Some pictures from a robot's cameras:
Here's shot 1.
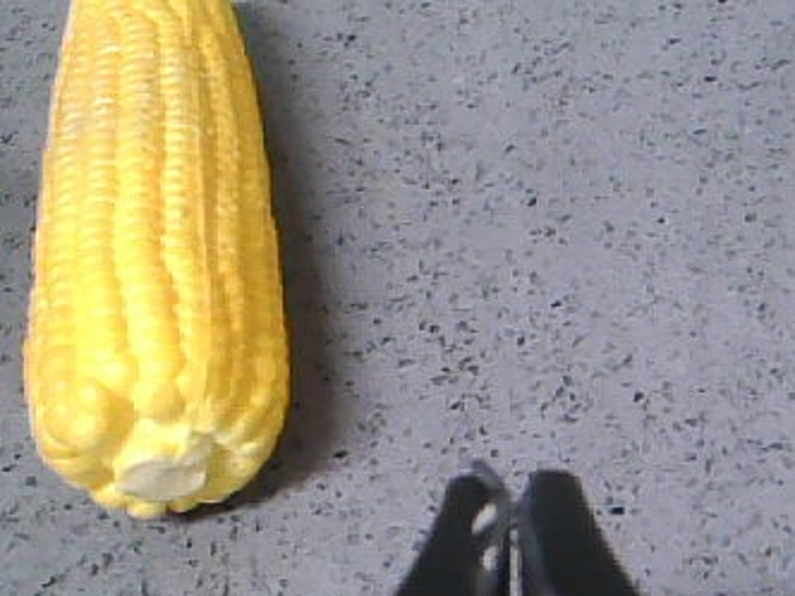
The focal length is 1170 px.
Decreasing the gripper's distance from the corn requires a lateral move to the left.
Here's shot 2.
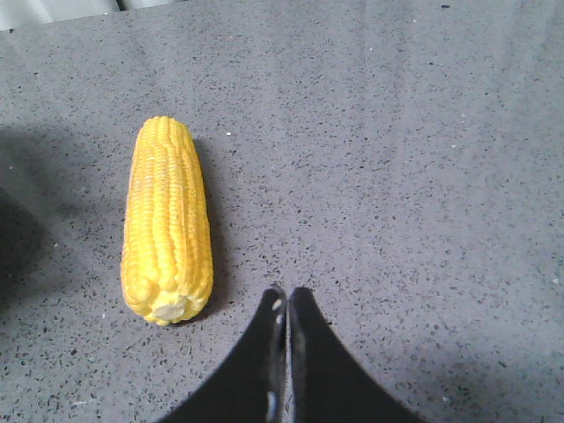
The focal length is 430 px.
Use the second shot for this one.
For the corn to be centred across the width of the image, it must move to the right.
